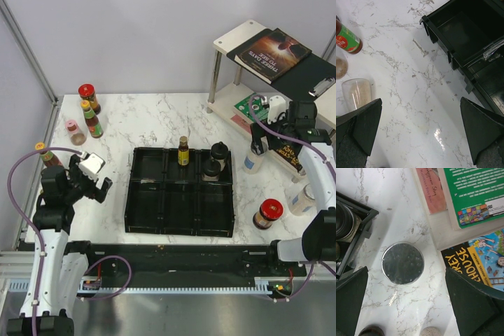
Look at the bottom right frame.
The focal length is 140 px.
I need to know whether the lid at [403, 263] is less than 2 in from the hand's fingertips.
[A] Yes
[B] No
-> [A] Yes
